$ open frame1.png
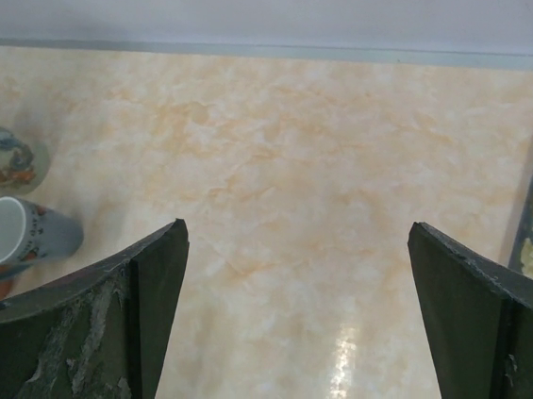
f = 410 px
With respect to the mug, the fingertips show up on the right side of the frame.
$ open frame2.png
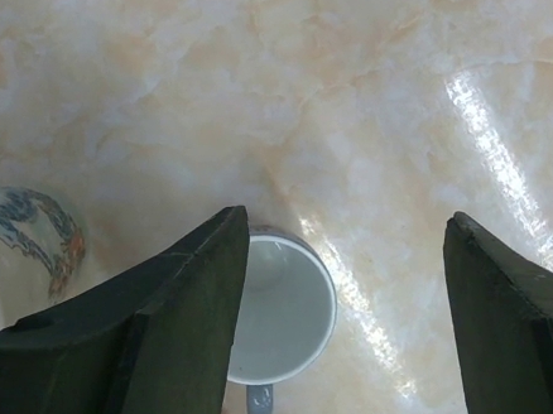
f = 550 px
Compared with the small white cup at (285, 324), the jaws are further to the right in the image.
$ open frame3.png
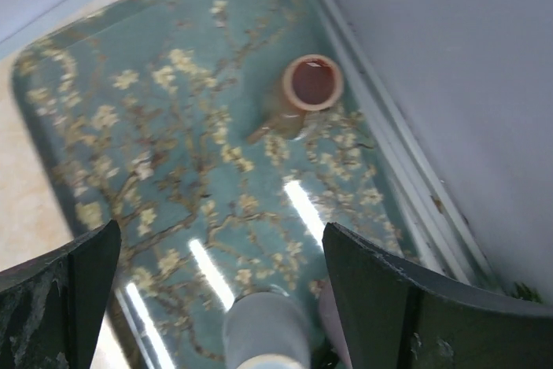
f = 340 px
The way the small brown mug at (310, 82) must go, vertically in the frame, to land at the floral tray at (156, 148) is down.
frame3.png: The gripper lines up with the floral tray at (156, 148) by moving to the left.
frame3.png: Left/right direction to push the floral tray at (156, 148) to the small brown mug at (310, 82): right.
